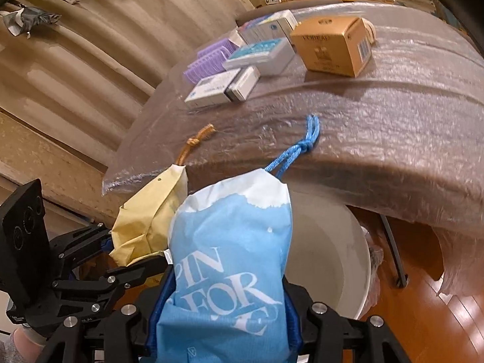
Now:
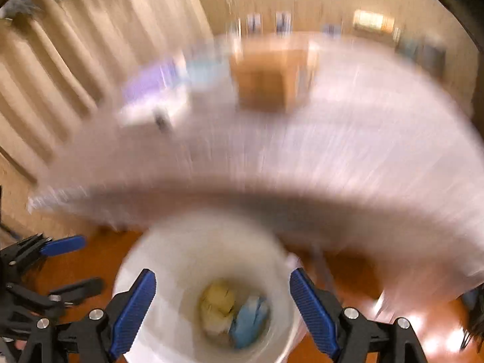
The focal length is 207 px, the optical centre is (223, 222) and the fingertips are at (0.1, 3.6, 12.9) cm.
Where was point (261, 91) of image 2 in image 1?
[326, 55]
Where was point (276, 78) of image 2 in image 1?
[339, 41]
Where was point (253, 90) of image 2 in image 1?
[317, 55]
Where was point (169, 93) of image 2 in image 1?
[231, 64]
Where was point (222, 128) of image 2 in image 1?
[292, 94]
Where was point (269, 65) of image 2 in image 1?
[329, 32]
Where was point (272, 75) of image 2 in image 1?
[335, 39]
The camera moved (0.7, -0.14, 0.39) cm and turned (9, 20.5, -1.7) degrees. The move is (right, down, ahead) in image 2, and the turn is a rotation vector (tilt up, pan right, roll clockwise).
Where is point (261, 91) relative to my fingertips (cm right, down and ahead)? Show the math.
Match in image 1: (326, 55)
Lens distortion: too large to triangulate
Depth ≈ 17.1 cm
Right of the camera ≈ 3.7 cm
Down from the camera ≈ -12.9 cm
From the fingertips = (right, down, depth) − fingertips = (3.7, -12.9, 17.1) − (0.1, 3.6, 12.9) = (3.6, -16.5, 4.2) cm
Between the fingers? no
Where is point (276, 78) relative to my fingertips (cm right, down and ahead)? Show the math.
Match in image 1: (339, 41)
Lens distortion: too large to triangulate
Depth ≈ 14.9 cm
Right of the camera ≈ 4.7 cm
Down from the camera ≈ -13.0 cm
From the fingertips = (right, down, depth) − fingertips = (4.7, -13.0, 14.9) − (0.1, 3.6, 12.9) = (4.6, -16.6, 2.0) cm
Between the fingers? no
